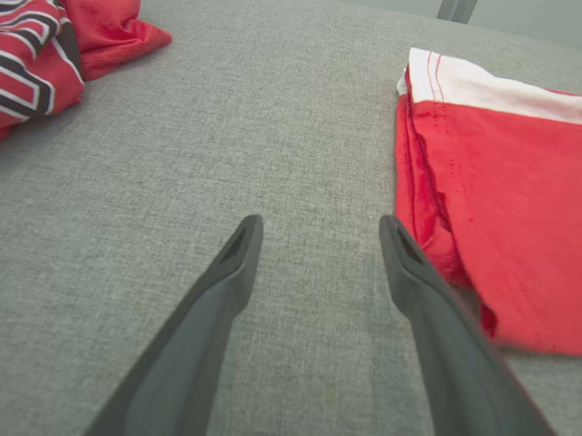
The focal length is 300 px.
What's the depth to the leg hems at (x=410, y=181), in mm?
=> 136 mm.
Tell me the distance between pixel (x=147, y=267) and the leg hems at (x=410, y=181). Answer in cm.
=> Close to 11.8 cm.
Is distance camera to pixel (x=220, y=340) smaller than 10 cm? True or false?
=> True.
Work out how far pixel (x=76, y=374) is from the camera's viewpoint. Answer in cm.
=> 9.8 cm from the camera.
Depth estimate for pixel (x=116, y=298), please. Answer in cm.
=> It's roughly 11.0 cm from the lens.
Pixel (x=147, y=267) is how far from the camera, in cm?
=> Looks like 11.5 cm.
